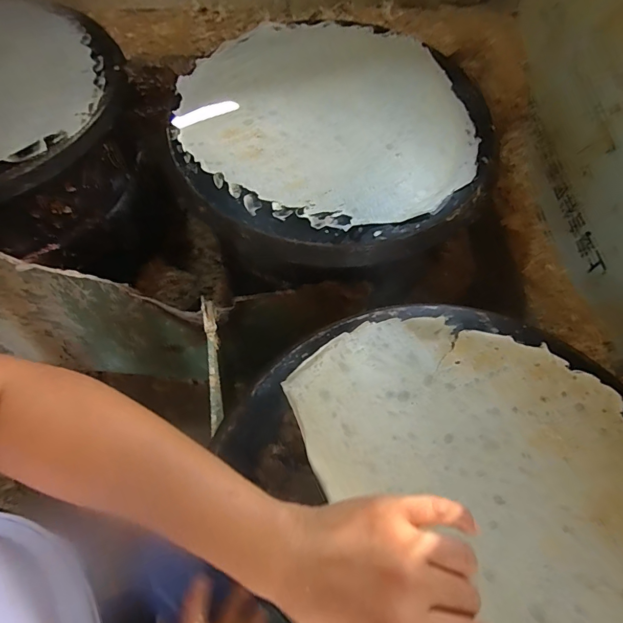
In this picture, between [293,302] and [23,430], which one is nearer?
[23,430]

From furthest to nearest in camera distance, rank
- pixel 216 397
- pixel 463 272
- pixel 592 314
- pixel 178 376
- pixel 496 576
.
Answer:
pixel 178 376 > pixel 463 272 > pixel 592 314 > pixel 216 397 > pixel 496 576

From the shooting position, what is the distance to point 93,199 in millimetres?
892

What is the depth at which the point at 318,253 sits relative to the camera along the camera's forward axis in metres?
0.667

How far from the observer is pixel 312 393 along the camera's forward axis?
0.479 m

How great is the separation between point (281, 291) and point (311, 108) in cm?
35.1

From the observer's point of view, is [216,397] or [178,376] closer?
[216,397]

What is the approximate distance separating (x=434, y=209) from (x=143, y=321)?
710 millimetres

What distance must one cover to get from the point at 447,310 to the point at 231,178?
41.7 centimetres

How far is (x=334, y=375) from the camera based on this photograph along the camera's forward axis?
0.524 meters

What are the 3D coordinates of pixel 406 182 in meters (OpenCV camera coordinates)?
(0.165, -0.223, 0.709)

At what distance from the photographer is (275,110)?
2.478ft

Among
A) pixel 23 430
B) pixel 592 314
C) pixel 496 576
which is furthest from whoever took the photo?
pixel 592 314

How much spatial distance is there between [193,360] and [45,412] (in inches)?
39.79

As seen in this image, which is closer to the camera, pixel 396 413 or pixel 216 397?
pixel 396 413

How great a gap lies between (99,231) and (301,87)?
572 mm

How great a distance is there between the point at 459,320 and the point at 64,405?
0.513 m

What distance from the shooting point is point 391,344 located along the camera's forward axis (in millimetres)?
580

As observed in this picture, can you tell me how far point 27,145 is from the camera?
72.8cm

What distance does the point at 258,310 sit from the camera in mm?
927

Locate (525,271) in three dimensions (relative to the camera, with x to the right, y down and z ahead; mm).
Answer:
(476, -88, 914)

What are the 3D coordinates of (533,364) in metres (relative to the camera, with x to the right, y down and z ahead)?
(0.293, 0.070, 0.541)

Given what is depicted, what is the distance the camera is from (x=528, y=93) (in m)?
0.961
